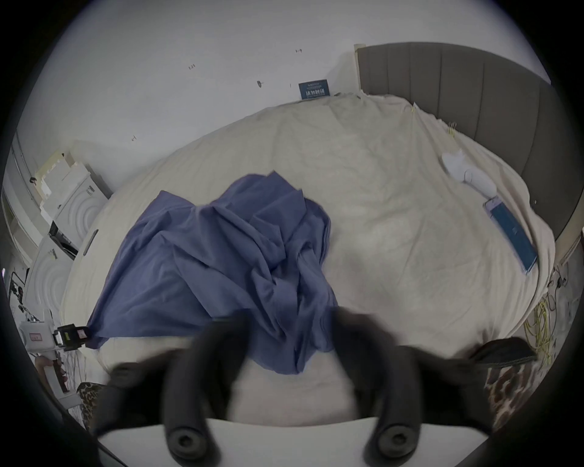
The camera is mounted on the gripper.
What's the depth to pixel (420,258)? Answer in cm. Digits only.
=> 17.3
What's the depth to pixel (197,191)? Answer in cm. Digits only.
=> 37.7
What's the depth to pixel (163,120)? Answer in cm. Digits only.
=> 77.4
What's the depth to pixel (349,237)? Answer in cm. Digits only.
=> 21.6
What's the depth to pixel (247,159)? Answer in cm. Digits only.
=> 40.5
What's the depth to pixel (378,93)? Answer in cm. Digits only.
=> 58.2
